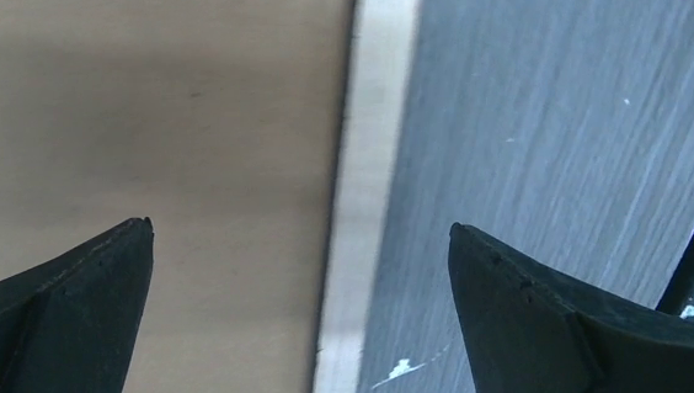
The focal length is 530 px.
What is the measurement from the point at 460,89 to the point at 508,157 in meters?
0.031

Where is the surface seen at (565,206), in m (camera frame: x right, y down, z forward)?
(0.077, 0.003, 0.194)

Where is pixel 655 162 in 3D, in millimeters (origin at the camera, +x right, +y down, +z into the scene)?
(106, -12, 190)

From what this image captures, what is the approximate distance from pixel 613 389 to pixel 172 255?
14.1 cm

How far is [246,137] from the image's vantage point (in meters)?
0.162

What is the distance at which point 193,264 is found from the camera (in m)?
0.182

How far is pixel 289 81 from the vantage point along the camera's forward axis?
156 millimetres

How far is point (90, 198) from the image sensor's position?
0.164m

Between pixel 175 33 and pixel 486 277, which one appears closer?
pixel 486 277

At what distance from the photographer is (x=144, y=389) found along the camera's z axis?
0.206 meters

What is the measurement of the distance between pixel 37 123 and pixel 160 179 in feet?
0.128

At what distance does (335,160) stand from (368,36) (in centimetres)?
4.1

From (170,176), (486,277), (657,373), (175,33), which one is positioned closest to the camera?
(657,373)

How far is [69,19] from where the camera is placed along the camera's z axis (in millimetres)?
137

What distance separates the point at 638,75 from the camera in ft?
0.568

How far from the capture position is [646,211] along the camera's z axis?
0.658 ft

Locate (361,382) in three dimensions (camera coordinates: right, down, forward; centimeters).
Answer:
(0.5, 7.6, 22.2)

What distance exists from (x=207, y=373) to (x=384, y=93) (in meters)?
0.129

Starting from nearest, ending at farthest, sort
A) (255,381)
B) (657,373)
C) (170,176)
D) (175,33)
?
(657,373)
(175,33)
(170,176)
(255,381)

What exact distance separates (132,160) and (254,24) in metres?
0.057

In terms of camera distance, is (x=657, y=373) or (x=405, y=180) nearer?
(x=657, y=373)

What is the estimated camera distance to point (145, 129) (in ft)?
0.511

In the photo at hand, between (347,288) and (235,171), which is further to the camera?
(347,288)
